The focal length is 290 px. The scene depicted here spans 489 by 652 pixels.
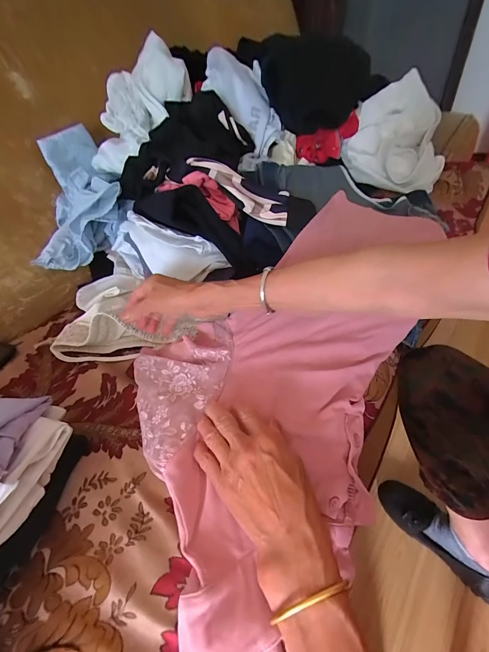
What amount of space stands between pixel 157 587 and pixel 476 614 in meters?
0.640

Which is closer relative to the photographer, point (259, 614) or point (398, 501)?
point (259, 614)

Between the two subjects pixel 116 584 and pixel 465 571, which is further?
pixel 465 571

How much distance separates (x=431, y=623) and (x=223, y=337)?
25.54 inches

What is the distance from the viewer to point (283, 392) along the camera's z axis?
0.347m

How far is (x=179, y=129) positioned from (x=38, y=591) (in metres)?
0.632

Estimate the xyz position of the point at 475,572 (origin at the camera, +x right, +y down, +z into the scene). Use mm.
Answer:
(399, 426, 475)

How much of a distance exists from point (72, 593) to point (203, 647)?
12.3 centimetres

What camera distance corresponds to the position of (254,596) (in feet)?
0.723

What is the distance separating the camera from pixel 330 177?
0.594 meters

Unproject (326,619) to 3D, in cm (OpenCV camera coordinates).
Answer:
(5.2, 18.7, 17.9)

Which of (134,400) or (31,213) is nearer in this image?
(134,400)

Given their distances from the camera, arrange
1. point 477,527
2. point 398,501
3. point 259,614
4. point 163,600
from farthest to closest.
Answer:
point 398,501 → point 477,527 → point 163,600 → point 259,614

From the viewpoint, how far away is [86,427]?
0.361 m

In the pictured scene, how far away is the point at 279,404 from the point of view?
335mm

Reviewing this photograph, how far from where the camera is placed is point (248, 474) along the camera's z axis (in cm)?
24.4

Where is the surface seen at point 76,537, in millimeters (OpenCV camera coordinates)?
(-154, 197, 271)

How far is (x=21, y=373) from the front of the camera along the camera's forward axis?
1.484 ft

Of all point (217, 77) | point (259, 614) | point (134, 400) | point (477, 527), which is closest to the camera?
point (259, 614)

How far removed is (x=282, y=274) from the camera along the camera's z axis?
0.323 m

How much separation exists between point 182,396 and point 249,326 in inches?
5.03

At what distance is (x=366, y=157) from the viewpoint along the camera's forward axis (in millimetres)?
667

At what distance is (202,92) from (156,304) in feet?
1.554
